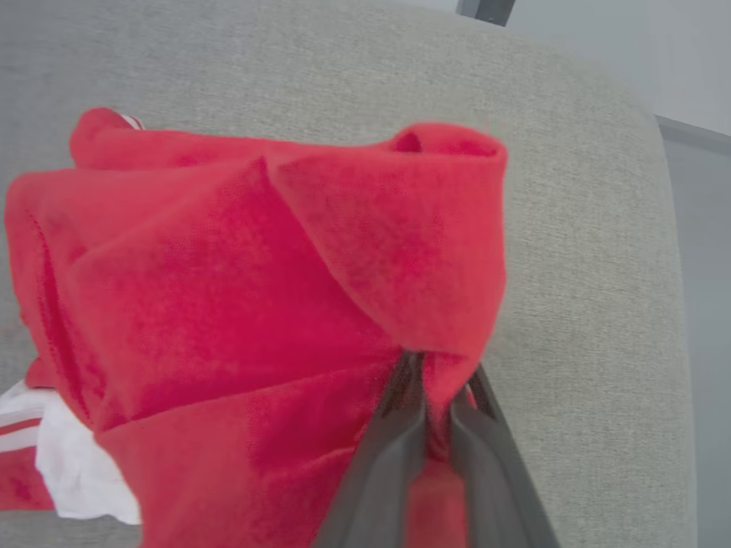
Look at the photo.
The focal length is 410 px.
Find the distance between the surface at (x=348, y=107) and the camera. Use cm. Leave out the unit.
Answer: 26.9
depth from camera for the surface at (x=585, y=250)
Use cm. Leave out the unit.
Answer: 25.4
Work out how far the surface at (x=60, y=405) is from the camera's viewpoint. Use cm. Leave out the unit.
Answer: 17.1
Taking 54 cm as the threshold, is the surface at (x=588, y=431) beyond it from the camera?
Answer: no
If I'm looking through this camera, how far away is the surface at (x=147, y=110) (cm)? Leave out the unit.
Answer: 25.2
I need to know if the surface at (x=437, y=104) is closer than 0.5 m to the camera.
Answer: yes
